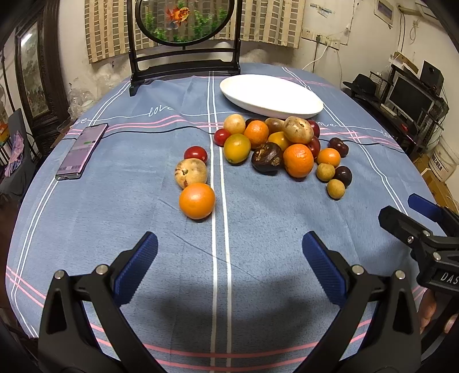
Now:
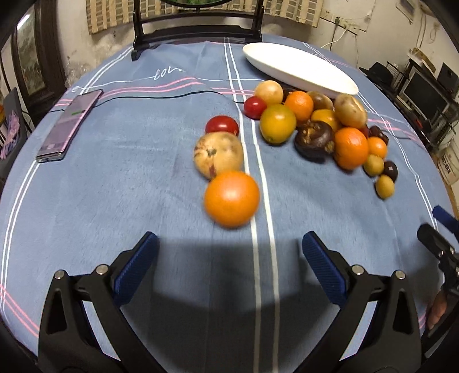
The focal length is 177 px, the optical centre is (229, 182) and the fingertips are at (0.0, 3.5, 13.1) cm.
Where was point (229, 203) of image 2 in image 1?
[192, 202]
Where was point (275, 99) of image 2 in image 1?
[238, 129]
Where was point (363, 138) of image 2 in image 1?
[307, 151]
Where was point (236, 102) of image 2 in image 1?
[210, 134]
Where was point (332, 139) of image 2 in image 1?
[279, 155]
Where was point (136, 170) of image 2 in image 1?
[138, 185]
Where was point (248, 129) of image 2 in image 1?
[216, 155]
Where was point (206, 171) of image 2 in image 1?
[181, 184]
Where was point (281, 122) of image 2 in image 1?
[237, 147]
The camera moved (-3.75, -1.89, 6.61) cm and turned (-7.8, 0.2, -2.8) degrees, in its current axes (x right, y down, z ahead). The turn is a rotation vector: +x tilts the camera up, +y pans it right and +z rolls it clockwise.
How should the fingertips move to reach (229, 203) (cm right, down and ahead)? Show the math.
Same point in image 1: (192, 202)
Lens distortion: small
Corrected for the turn = (192, 202) rotated by (7.8, -0.2, 2.8) degrees = (191, 176)
Parallax in x = 191 - 229 = -38 px
Pixels from centre = 191 - 229 = -38 px
Depth = (focal length * move right - pixels from centre * move ahead) / parallax = (177 * (-3.75) - (-38) * 6.61) / (-38) = (-663.75 - (-251.18)) / (-38) = -412.57 / (-38) = 10.9 cm
Right of the camera = (x - centre x) * depth / focal length = (229 - 229) * 10.9 / 177 = 0.0 cm
Down from the camera = (y - centre y) * depth / focal length = (203 - 182) * 10.9 / 177 = 1.3 cm
Offset = (right, down, depth) - fingertips = (0.0, 1.3, 10.9) - (0.0, 3.5, 13.1) = (0.0, -2.2, -2.2) cm
Would the fingertips close on that exact spot? no
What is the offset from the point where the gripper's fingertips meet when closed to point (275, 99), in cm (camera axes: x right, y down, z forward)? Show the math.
Same point in image 1: (238, 129)
Lens distortion: too large to triangulate
Depth by eye: about 19.3 cm
Right of the camera: about 5.7 cm
Down from the camera: about -10.1 cm
Offset = (right, down, depth) - fingertips = (5.7, -10.1, 19.3) - (0.0, 3.5, 13.1) = (5.7, -13.6, 6.2) cm
Would the fingertips close on that exact spot? no
